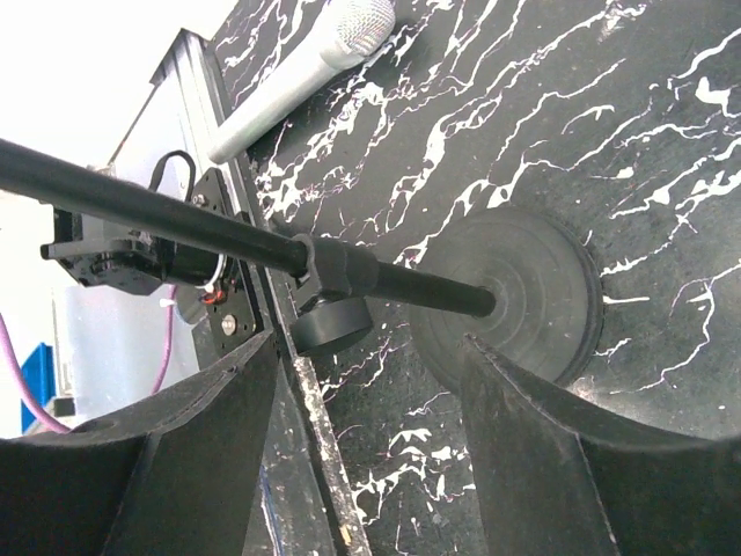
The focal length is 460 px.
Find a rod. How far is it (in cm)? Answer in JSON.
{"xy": [39, 176], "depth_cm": 10.5}
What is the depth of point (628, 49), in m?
0.236
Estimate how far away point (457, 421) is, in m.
0.282
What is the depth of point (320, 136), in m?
0.387
